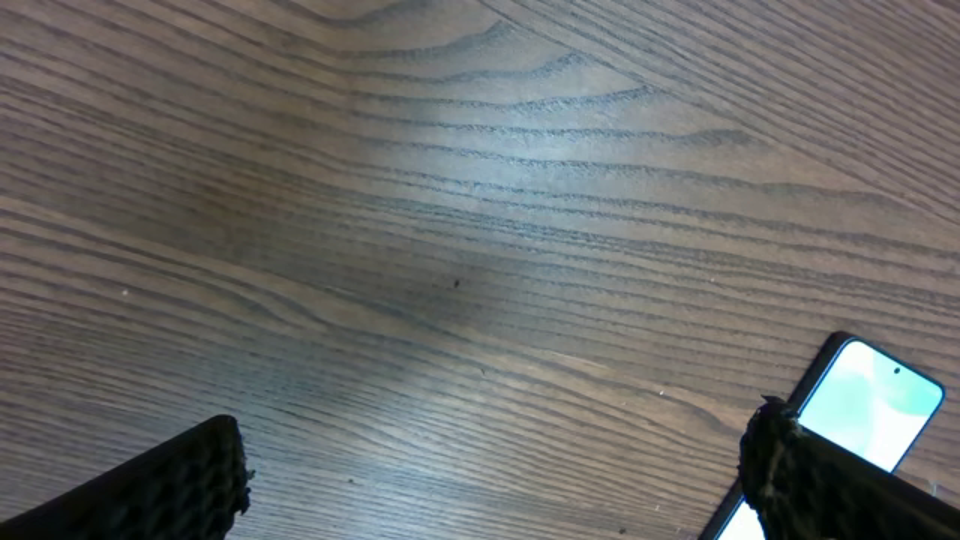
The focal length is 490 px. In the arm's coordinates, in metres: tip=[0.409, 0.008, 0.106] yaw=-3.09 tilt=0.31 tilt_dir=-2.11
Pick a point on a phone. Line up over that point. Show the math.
Phone: at (864, 398)
Spot straight below the gripper: (433, 298)
Gap right in the image ≈ 0.215 m
Gap up in the image ≈ -0.057 m
Image right, in the arm's axes = (cos(yaw), sin(yaw)) = (cos(-3.09), sin(-3.09)) = (-0.999, -0.052)
Image up, in the arm's axes = (-sin(yaw), cos(yaw)) = (0.052, -0.999)
Move = gap right * image right + gap up * image up = 0.215 * (-0.999, -0.052) + (-0.057) * (0.052, -0.999) = (-0.218, 0.046) m
Goal = tip + move = (0.409, 0.008) + (-0.218, 0.046) = (0.191, 0.054) m
Length of the move = sqrt((-0.218)^2 + 0.046^2) = 0.223 m
Lined up already (within 0.02 m)? 0.223 >= 0.02, so no
